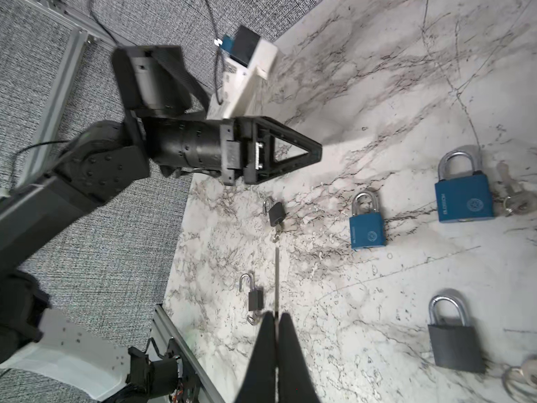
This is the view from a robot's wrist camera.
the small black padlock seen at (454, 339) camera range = 0.179 metres.
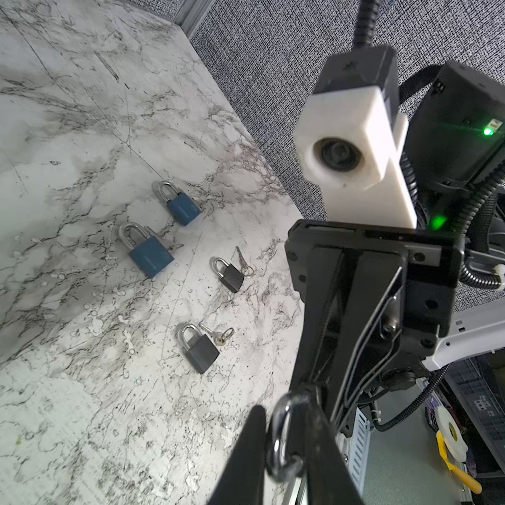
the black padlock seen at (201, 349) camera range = 0.311 metres.
